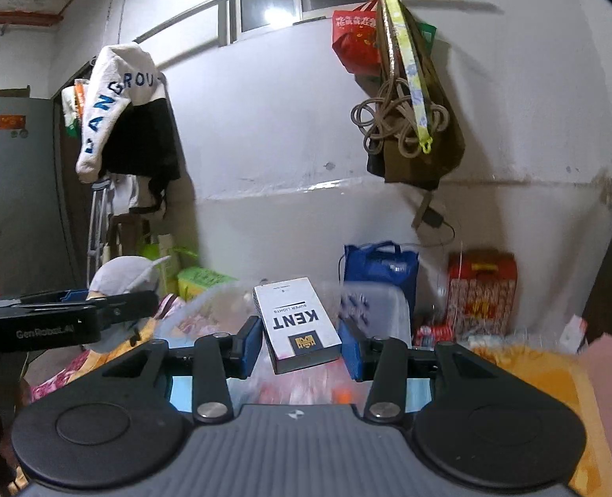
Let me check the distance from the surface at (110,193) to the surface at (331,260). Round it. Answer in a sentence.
distance from the surface at (110,193) to the surface at (331,260) is roughly 134 centimeters
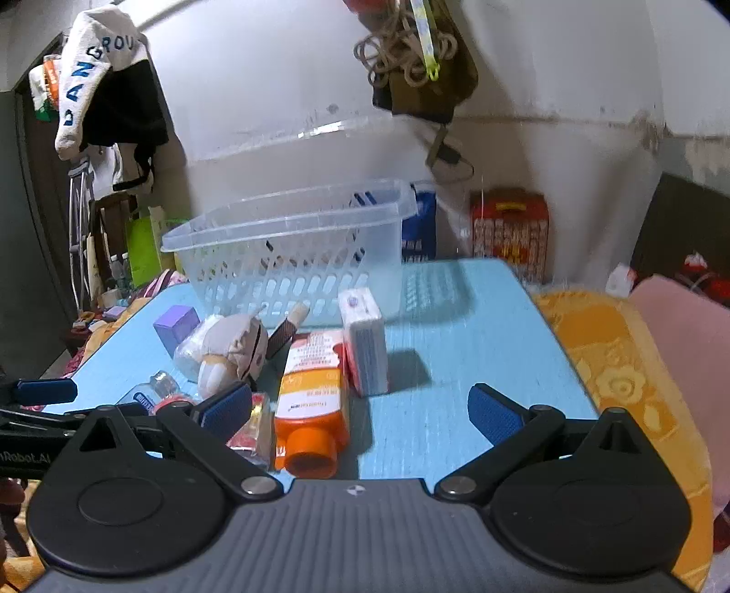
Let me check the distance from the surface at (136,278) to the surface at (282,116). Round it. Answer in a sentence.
distance from the surface at (136,278) to the surface at (282,116) is roughly 81 centimeters
